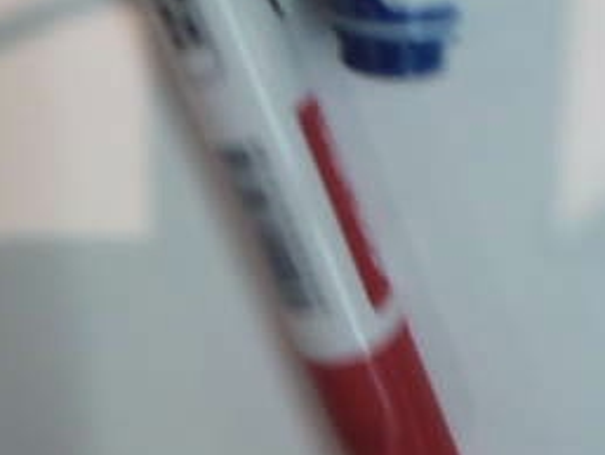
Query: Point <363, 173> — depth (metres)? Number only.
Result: 0.146
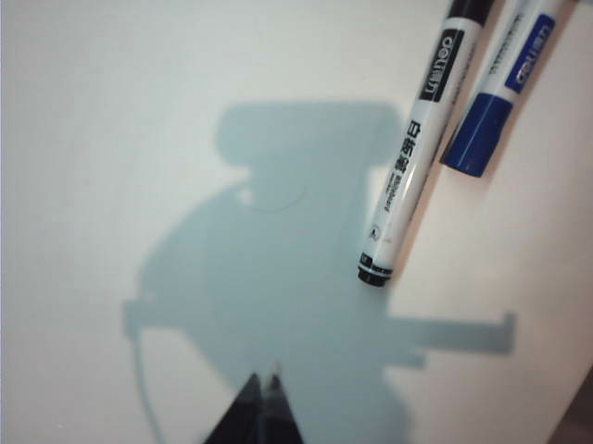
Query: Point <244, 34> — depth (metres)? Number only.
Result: 0.193
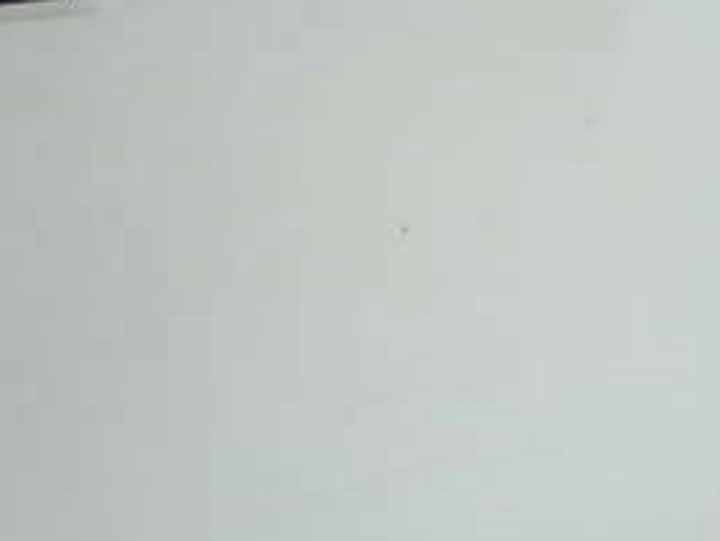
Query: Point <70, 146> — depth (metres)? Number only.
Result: 0.541
